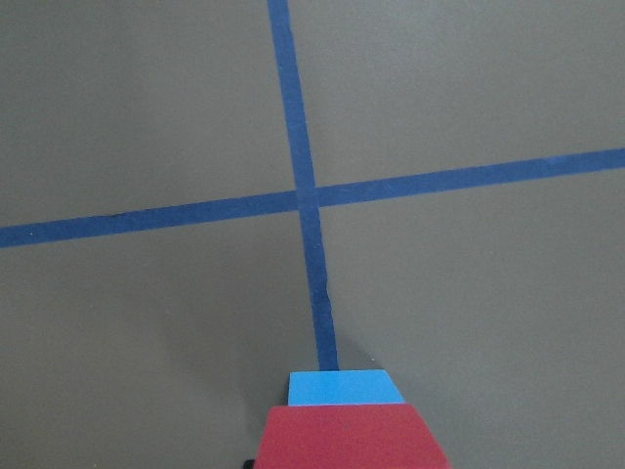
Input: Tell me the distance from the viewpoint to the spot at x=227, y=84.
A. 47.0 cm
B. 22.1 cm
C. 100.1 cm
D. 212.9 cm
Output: B
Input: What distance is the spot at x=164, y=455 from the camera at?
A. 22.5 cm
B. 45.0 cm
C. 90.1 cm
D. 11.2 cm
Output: A
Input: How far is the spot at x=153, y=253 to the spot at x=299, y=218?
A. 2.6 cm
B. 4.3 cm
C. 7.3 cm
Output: C
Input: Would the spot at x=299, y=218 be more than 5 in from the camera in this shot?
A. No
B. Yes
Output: B
